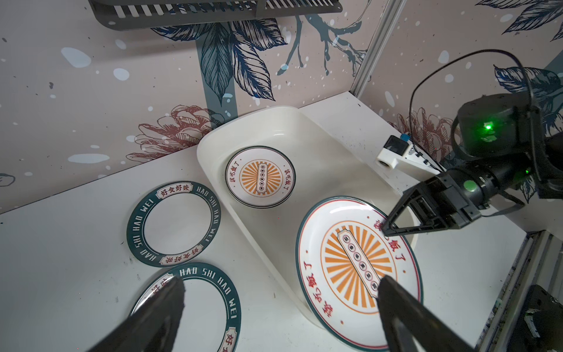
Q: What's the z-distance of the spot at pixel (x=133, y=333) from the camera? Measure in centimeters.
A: 6.3
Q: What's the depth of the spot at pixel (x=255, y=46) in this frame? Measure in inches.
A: 19.9
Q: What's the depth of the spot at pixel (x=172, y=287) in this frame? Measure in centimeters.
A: 8.5
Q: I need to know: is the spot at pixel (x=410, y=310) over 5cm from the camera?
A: yes
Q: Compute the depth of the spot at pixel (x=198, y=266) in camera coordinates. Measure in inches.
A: 14.8
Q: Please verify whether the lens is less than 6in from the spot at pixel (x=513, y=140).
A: no
